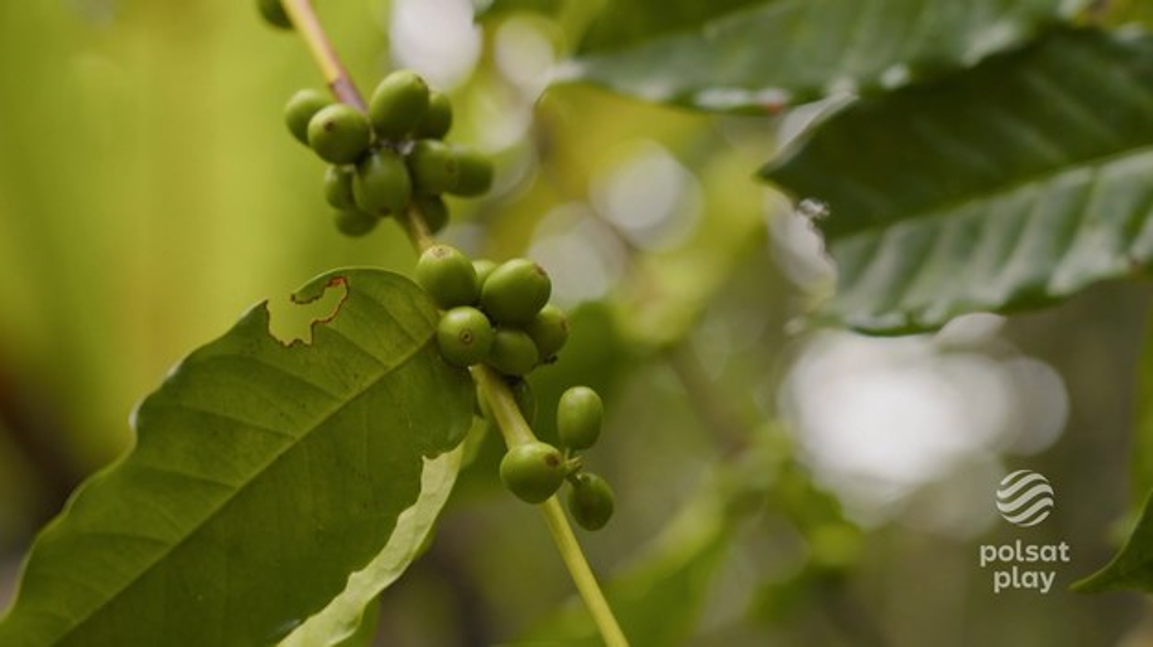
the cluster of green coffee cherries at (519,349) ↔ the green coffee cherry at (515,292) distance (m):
0.01
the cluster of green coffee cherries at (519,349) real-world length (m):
0.06
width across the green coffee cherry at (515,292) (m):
0.01
